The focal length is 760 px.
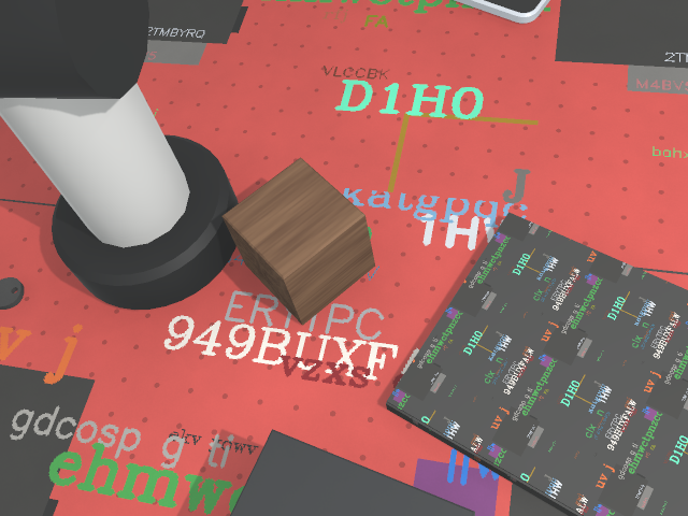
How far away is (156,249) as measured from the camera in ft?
1.278

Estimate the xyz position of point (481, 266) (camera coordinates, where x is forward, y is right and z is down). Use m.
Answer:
(0.388, 0.070, 0.004)

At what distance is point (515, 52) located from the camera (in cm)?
47.3

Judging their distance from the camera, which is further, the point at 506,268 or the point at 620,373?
the point at 506,268

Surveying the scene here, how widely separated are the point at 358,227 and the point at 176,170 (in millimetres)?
99

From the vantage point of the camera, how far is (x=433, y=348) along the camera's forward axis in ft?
1.209

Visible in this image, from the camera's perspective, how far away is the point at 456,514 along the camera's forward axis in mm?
282

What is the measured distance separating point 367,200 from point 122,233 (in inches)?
5.33

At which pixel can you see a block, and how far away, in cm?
(301, 239), 36.2 cm

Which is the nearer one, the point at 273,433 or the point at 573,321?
the point at 273,433

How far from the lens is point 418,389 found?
0.359m

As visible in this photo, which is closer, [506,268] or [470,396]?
[470,396]

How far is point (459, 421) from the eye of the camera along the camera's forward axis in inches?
13.72

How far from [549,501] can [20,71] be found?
274 millimetres

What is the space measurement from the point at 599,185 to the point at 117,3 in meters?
0.264

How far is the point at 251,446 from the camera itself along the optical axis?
366mm

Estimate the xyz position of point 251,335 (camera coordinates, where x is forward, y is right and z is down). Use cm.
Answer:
(39.6, -4.9, 4.1)

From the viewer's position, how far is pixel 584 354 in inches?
14.05
